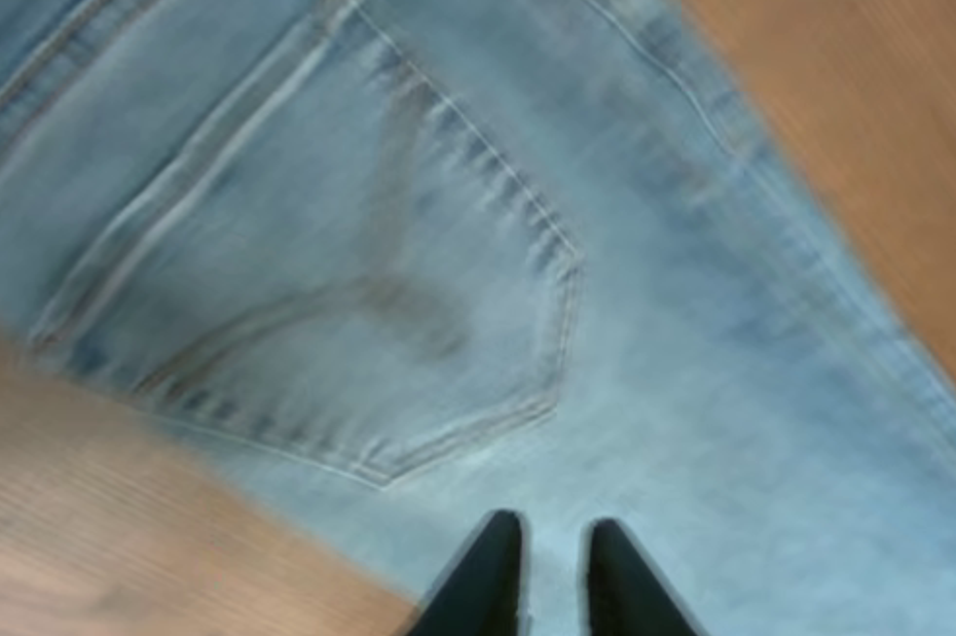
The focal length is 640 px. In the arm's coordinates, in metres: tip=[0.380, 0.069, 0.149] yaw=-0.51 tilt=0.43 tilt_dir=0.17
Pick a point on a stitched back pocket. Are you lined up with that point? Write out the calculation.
Stitched back pocket: pixel (384, 298)
Going straight down, the gripper lands at: (422, 330)
Offset right in the picture ≈ -0.013 m
Offset up in the picture ≈ 0.012 m
Picture right, in the arm's axes = (cos(yaw), sin(yaw)) = (cos(-0.51), sin(-0.51)) = (0.873, -0.488)
Picture up, in the arm's axes = (-sin(yaw), cos(yaw)) = (0.488, 0.873)
Move = offset right × picture right + offset up × picture up = -0.013 × (0.873, -0.488) + 0.012 × (0.488, 0.873) = (-0.005, 0.017) m
Target = tip + move = (0.380, 0.069) + (-0.005, 0.017) = (0.375, 0.086) m
Distance to move = √((-0.005)² + 0.017²) = 0.018 m
Lined up (within 0.02 m)? 0.018 < 0.02, so yes
